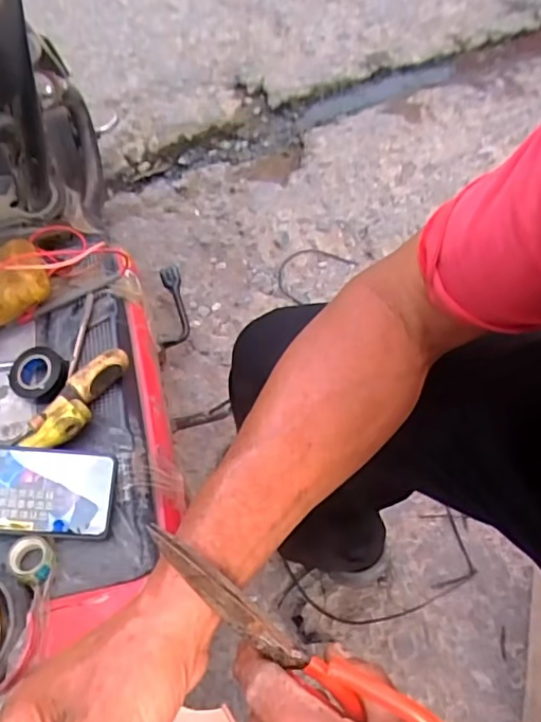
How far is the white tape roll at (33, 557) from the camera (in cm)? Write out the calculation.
Endpoints: (6, 560), (55, 560)
Real size ≈ 4.2 cm
Apparent size = 55 − 6 = 49 px
Focal length ≈ 590 px
Depth = focal length × real size / apparent size = 590 × 4.2 / 49 = 50.6 cm
